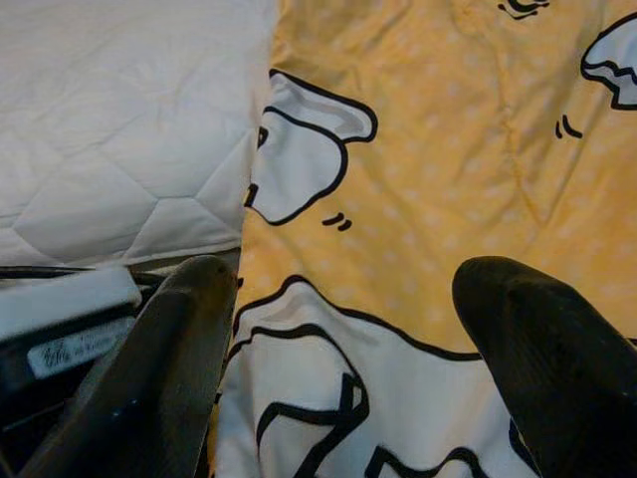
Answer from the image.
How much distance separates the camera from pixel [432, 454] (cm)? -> 20.0 cm
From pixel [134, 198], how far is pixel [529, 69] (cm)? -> 36.5 cm
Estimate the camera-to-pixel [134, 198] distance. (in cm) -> 38.7 cm
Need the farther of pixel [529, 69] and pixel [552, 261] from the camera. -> pixel [529, 69]
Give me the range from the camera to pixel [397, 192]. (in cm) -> 29.4 cm
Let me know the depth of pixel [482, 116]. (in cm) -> 32.5 cm
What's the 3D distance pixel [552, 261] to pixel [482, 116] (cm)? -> 13.1 cm
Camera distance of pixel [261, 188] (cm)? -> 30.0 cm
